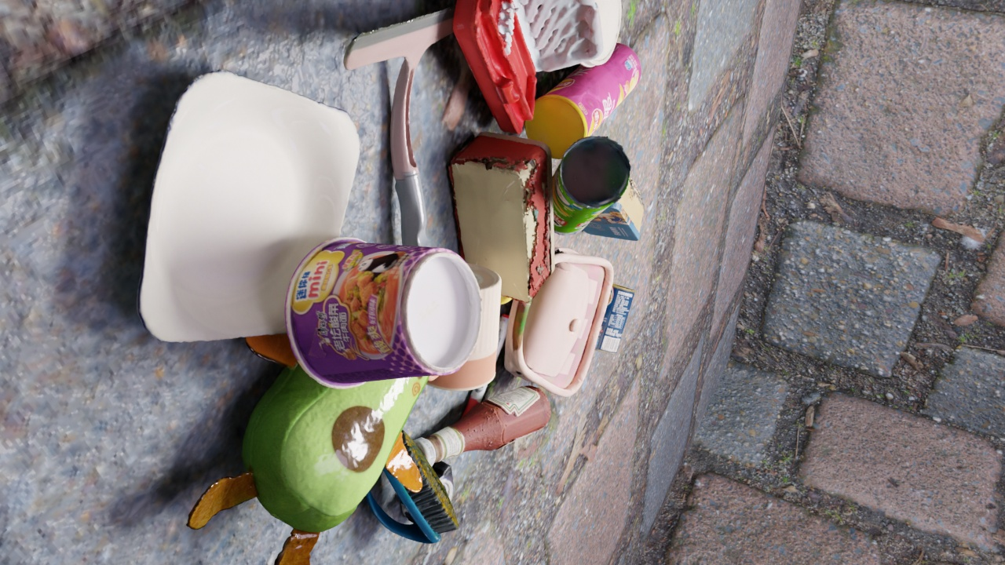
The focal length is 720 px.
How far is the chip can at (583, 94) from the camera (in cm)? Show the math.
Edge pixels: (529, 138), (637, 56)
True span parallel to the image plane: about 15.9 cm
Apparent span = sqrt((637 - 529)^2 + (138 - 56)^2) = 136 px
Depth = focal length * true span / apparent span = 720 * 15.9 / 136 = 84.2 cm
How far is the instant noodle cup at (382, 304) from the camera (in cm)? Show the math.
Edge pixels: (285, 312), (480, 312)
True span parallel to the image plane: about 13.5 cm
Apparent span = 480 - 285 = 195 px
Depth = focal length * true span / apparent span = 720 * 13.5 / 195 = 49.8 cm
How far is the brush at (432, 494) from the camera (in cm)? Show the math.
Edge pixels: (401, 431), (436, 542)
True span parallel to the image plane: about 11.9 cm
Apparent span = sqrt((436 - 401)^2 + (542 - 431)^2) = 116 px
Depth = focal length * true span / apparent span = 720 * 11.9 / 116 = 73.9 cm
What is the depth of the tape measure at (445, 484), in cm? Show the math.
Edge pixels: (449, 464), (403, 516)
True span parallel to the image plane: about 8.0 cm
Apparent span = sqrt((449 - 403)^2 + (516 - 464)^2) = 69 px
Depth = focal length * true span / apparent span = 720 * 8.0 / 69 = 83.5 cm
